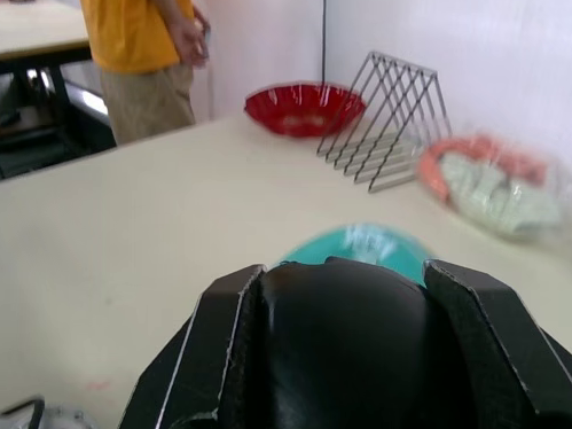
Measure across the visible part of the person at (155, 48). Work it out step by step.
Physical size ≈ 28.6 cm
Edges: (95, 62), (205, 38)
Apparent size = √((205 - 95)² + (62 - 38)²) = 113 px
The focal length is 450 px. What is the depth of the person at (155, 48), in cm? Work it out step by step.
Distance from the camera = focal length · physical size / apparent size = 450 · 28.6 / 113 = 113.9 cm
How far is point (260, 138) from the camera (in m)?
0.835
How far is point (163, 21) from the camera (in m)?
1.090
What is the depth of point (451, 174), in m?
0.618
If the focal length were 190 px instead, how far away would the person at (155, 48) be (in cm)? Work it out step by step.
Distance from the camera = focal length · physical size / apparent size = 190 · 28.6 / 113 = 48.1 cm
